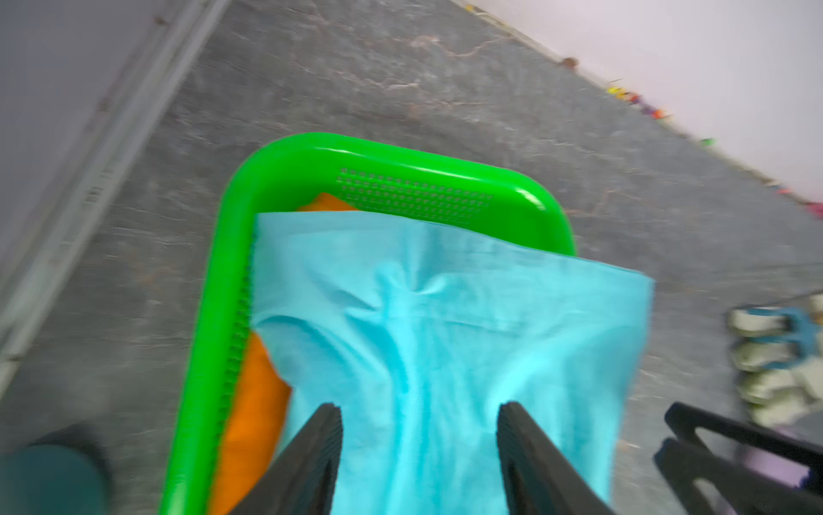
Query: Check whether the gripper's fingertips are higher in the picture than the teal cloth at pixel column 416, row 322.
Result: no
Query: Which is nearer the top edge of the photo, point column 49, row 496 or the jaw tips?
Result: the jaw tips
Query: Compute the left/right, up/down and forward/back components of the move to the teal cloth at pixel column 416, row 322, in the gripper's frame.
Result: 0.1 centimeters to the right, then 3.7 centimeters down, then 9.0 centimeters forward
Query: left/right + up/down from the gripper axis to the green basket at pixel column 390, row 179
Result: 1.9 centimeters to the left, then 3.3 centimeters up
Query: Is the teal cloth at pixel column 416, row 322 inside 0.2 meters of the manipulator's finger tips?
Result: yes
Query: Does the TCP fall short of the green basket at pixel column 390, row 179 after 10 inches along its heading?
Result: no
